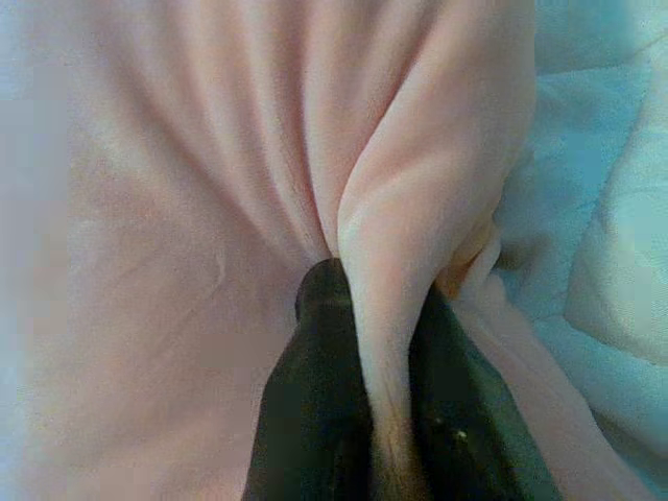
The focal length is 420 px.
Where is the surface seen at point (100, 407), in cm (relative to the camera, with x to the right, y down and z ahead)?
(-4.9, 3.4, 9.1)

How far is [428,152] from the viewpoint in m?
0.073

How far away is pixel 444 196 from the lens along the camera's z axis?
2.81 inches

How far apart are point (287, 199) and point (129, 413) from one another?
5.6cm

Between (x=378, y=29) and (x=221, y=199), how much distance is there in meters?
0.046

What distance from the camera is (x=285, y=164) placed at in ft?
0.284

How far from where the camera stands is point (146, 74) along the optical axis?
8.8 cm

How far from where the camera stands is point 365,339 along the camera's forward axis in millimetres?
62

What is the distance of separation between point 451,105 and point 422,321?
38 millimetres

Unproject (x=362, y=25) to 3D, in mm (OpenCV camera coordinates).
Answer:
(5, -39, 74)

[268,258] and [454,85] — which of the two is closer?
[454,85]

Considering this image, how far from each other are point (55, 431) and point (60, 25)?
85 millimetres

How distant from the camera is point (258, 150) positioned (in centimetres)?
8.8

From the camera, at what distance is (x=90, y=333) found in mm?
92

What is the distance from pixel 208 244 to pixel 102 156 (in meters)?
0.029

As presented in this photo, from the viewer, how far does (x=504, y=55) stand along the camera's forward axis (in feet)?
0.252

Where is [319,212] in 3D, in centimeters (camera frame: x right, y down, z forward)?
(-0.3, -0.7, 8.5)

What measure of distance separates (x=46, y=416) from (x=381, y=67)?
0.324ft

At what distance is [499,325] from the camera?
10.2 centimetres

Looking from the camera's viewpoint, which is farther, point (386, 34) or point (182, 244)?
point (182, 244)
